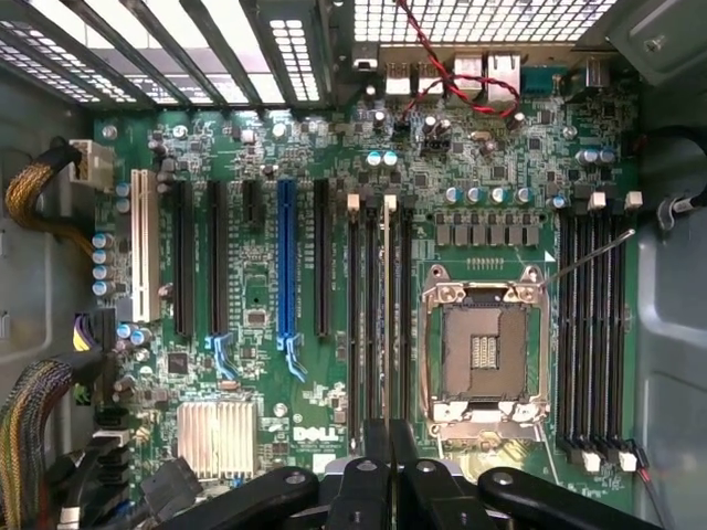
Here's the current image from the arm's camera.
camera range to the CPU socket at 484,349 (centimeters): 25.7
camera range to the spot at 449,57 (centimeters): 22.7
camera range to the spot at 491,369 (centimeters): 25.7
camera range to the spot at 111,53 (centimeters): 18.9
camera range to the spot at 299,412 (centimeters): 26.0
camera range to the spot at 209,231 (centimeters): 25.2
